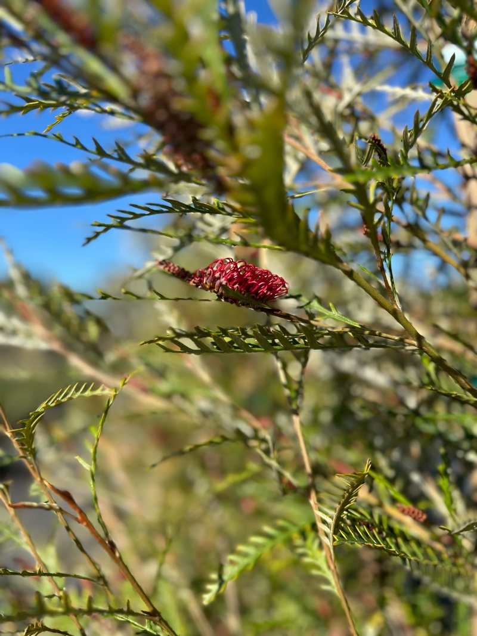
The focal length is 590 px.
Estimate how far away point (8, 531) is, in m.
0.308
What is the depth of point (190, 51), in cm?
13.9
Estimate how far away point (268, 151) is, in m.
0.146
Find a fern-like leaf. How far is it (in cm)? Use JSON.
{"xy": [266, 341], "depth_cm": 22.3}
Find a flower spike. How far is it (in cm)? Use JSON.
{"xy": [232, 280], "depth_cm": 24.4}
